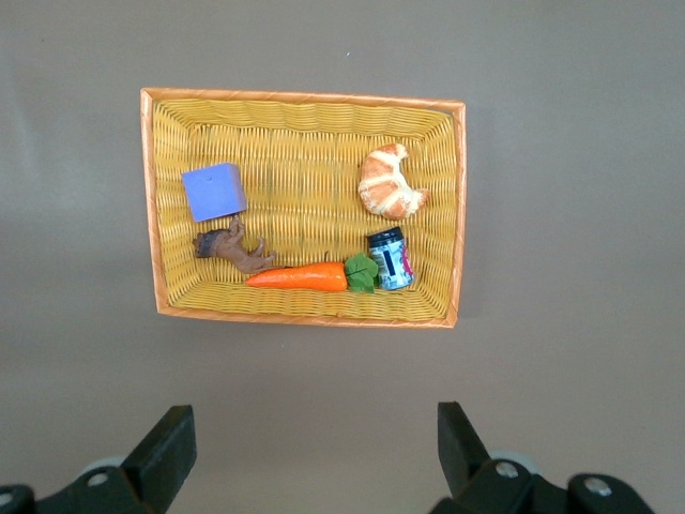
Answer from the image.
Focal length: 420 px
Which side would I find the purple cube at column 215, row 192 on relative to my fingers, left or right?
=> left
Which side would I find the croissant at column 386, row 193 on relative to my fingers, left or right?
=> right
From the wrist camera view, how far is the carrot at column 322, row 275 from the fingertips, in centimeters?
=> 39.8cm
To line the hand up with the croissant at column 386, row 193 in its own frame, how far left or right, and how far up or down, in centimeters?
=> 6.8cm right; 10.0cm up
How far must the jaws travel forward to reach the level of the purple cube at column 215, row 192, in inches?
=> 14.3in
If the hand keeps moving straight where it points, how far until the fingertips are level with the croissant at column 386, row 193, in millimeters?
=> 378mm
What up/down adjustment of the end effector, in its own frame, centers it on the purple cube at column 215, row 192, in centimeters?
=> 10.1cm up
